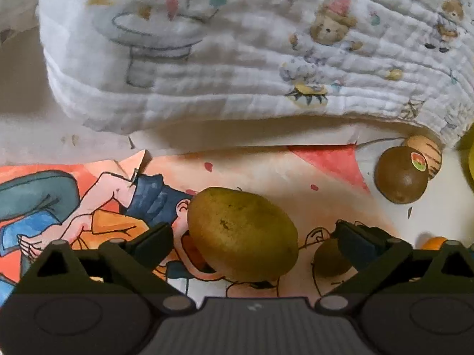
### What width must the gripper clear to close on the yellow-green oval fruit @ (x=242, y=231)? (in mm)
62 mm

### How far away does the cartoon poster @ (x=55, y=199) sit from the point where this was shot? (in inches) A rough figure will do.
6 in

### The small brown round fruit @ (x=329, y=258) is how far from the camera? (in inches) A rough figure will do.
7 in

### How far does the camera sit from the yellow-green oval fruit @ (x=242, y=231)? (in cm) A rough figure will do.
13 cm

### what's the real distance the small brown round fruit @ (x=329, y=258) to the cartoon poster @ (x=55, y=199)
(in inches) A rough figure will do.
8 in

